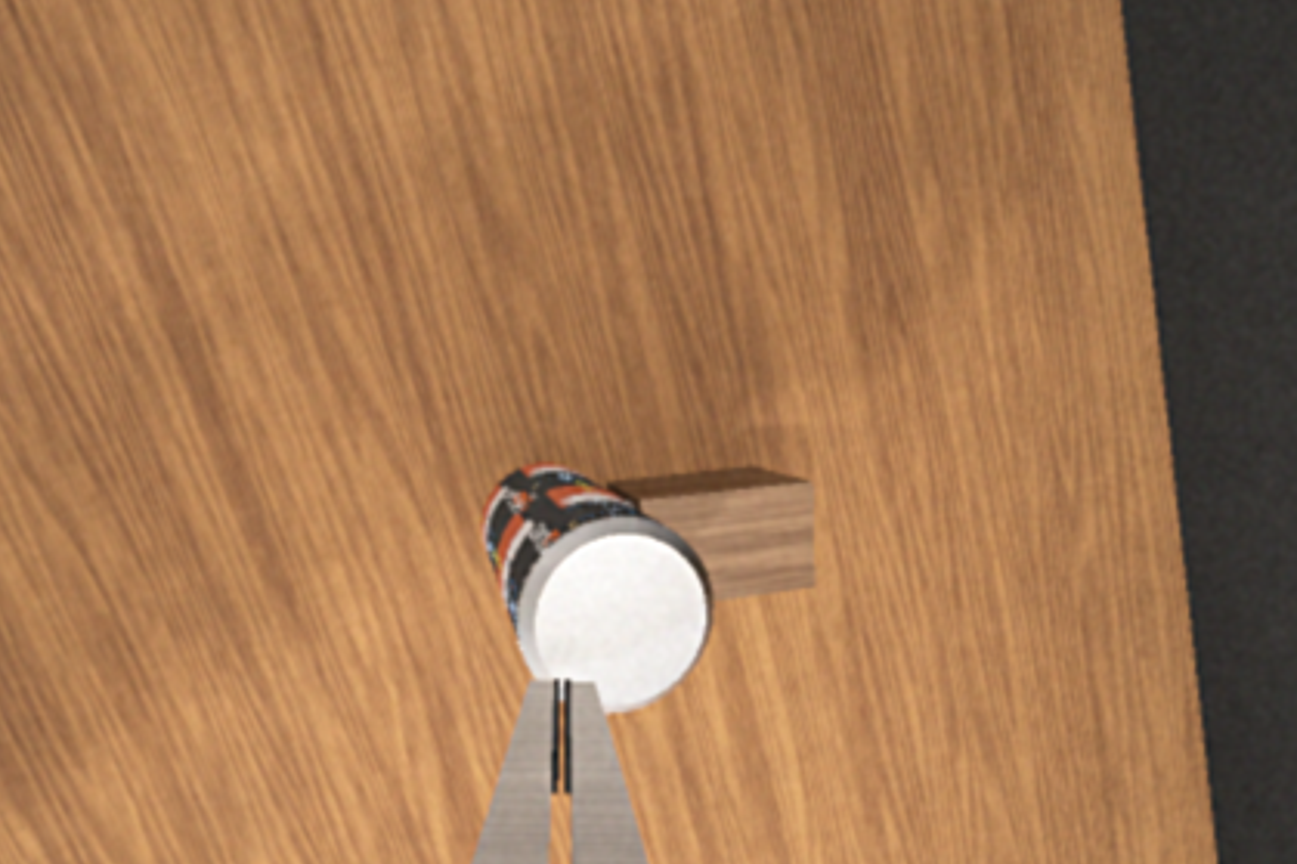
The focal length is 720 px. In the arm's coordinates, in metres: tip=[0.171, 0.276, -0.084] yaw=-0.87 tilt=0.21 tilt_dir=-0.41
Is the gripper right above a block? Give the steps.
Block: pixel (735, 524)
Where the gripper would land: (552, 670)
Error right in the image ≈ 0.084 m
Error up in the image ≈ 0.019 m
Image right, in the arm's axes = (cos(yaw), sin(yaw)) = (cos(-0.87), sin(-0.87)) = (0.645, -0.764)
Image up, in the arm's axes = (-sin(yaw), cos(yaw)) = (0.764, 0.645)
Move = error right × image right + error up × image up = 0.084 × (0.645, -0.764) + 0.019 × (0.764, 0.645) = (0.069, -0.052) m
Goal = tip + move = (0.171, 0.276) + (0.069, -0.052) = (0.240, 0.224) m
Length of the move = √(0.069² + (-0.052)²) = 0.086 m
Lined up (within 0.02 m)? 0.086 ≥ 0.02, so no
